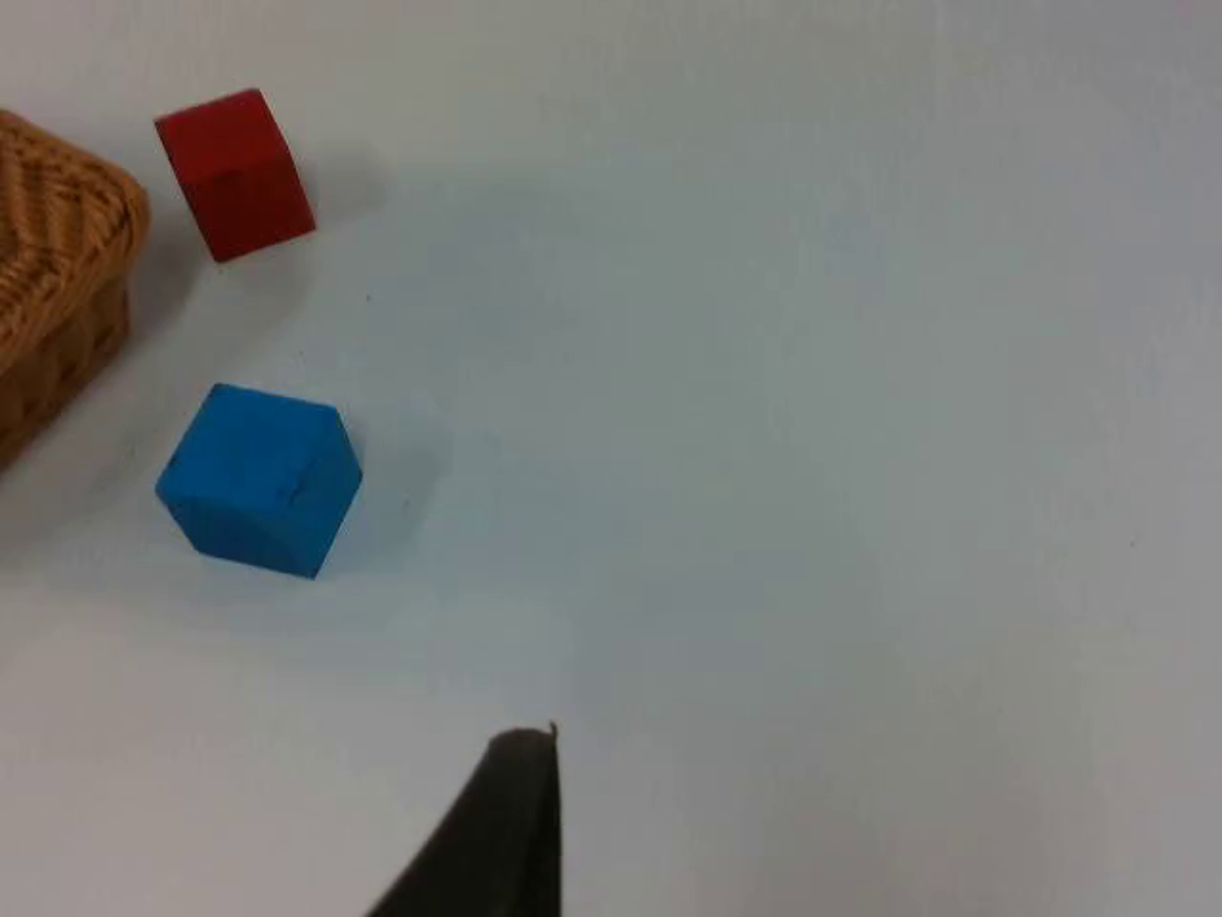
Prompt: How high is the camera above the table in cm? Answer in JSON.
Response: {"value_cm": 38.7}

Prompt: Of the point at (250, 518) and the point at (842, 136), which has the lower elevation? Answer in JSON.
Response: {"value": "point at (842, 136)"}

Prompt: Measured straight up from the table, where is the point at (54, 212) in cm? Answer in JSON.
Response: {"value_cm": 4.0}

